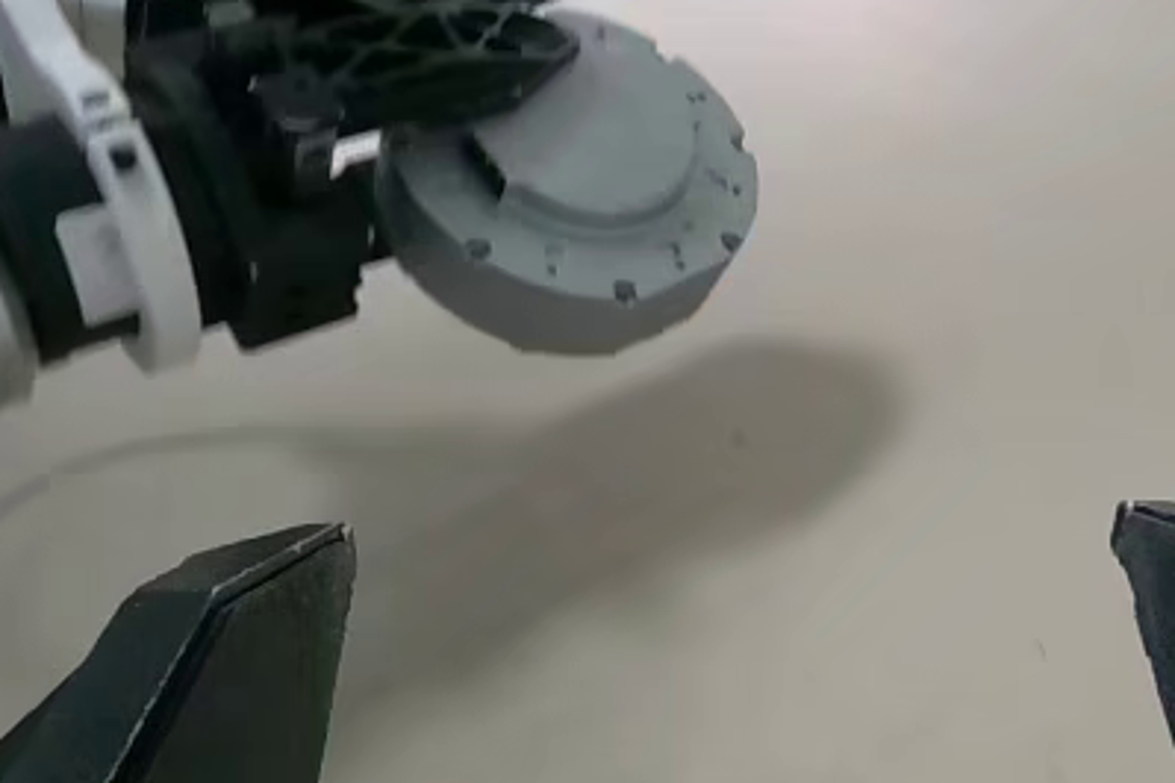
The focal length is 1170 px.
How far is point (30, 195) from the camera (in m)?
0.22
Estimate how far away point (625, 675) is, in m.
0.26
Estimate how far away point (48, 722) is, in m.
0.07
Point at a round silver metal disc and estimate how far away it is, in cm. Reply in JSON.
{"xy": [572, 222], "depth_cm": 25.4}
